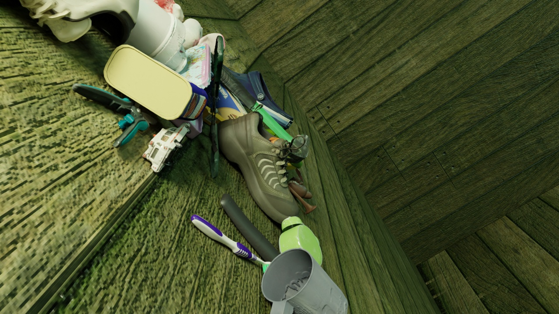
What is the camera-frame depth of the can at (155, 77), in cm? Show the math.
Edge pixels: (109, 58), (201, 114)
Physical span across the view ≈ 14.7 cm
Apparent span = √((201 - 109)² + (114 - 58)²) = 108 px
Focal length ≈ 400 px
Depth = focal length × physical span / apparent span = 400 × 14.7 / 108 = 54.4 cm
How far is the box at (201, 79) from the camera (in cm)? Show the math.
Edge pixels: (203, 43), (187, 137)
Physical span across the view ≈ 16.7 cm
Apparent span = √((203 - 187)² + (137 - 43)²) = 95 px
Depth = focal length × physical span / apparent span = 400 × 16.7 / 95 = 70.3 cm
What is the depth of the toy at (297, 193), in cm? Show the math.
Edge pixels: (291, 178), (313, 210)
Physical span across the view ≈ 9.9 cm
Apparent span = √((313 - 291)² + (210 - 178)²) = 39 px
Depth = focal length × physical span / apparent span = 400 × 9.9 / 39 = 101.5 cm
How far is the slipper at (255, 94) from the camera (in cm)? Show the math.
Edge pixels: (223, 65), (287, 129)
Physical span across the view ≈ 22.4 cm
Apparent span = √((287 - 223)² + (129 - 65)²) = 91 px
Depth = focal length × physical span / apparent span = 400 × 22.4 / 91 = 98.5 cm
